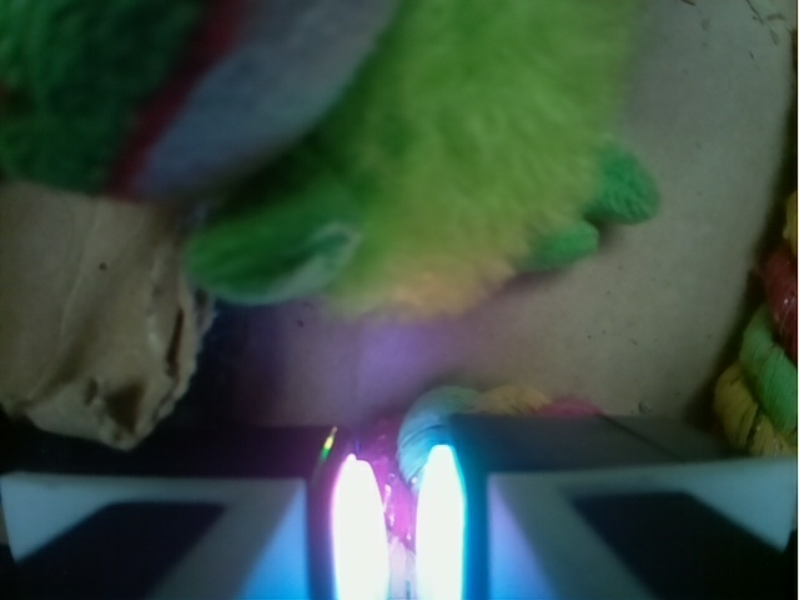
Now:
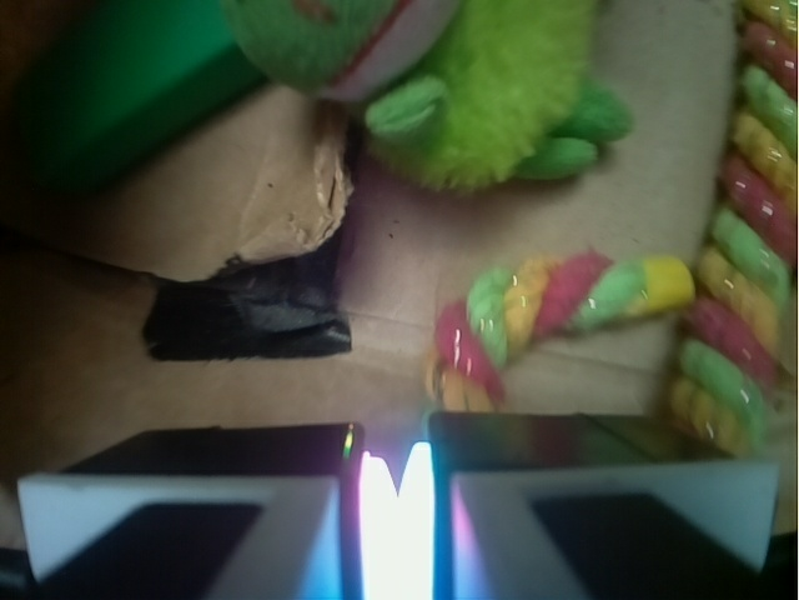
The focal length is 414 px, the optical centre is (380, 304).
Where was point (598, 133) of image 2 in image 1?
moved
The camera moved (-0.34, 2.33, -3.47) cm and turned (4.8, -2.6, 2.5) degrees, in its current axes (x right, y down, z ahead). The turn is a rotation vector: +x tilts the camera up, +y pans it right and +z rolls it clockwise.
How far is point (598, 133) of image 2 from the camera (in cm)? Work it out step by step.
Same point in image 1: it moved, so can't triangulate
Depth by eye ≈ 8.5 cm
